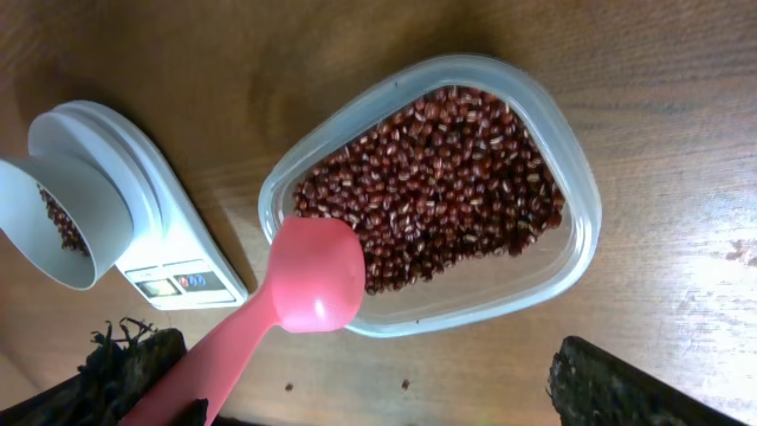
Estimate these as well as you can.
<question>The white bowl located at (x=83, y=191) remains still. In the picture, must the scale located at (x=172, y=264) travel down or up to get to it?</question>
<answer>Up.</answer>
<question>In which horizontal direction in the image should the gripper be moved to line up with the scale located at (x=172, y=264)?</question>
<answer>Left.</answer>
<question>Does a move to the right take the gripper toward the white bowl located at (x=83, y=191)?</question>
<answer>No.</answer>
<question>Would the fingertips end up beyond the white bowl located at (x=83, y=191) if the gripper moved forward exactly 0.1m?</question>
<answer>No.</answer>
